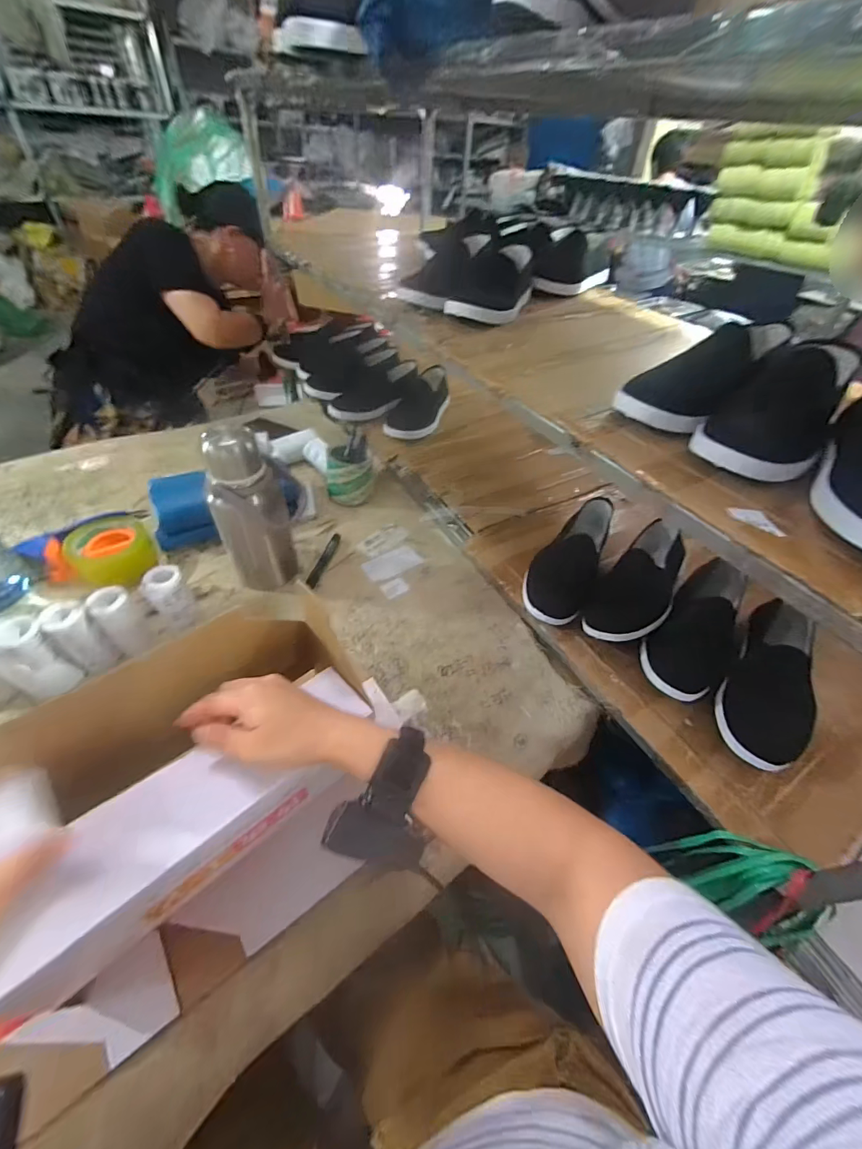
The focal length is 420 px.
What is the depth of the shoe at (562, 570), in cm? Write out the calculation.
Edge pixels: (596, 496), (549, 625)
Actual size across the line of sight: about 21.5 cm
Apparent size = sqrt((596 - 549)^2 + (625 - 496)^2) = 137 px
Depth = focal length * actual size / apparent size = 420 * 21.5 / 137 = 65.9 cm
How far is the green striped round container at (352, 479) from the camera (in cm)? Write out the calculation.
Edge pixels: (347, 445), (347, 507)
Actual size across the line of sight: about 12.0 cm
Apparent size = 507 - 445 = 62 px
Depth = focal length * actual size / apparent size = 420 * 12.0 / 62 = 81.3 cm
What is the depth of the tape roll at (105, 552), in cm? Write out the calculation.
Edge pixels: (62, 552), (160, 552)
Actual size across the line of sight: about 15.2 cm
Apparent size = 160 - 62 = 98 px
Depth = focal length * actual size / apparent size = 420 * 15.2 / 98 = 65.1 cm
